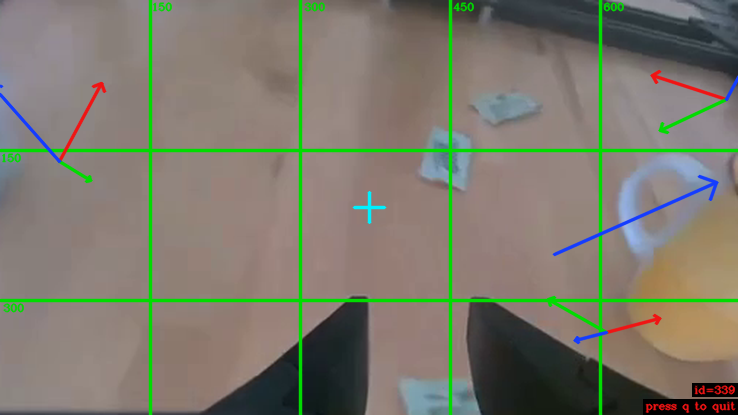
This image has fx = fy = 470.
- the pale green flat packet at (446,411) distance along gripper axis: 87 mm.
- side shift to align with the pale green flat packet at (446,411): 23 mm right.
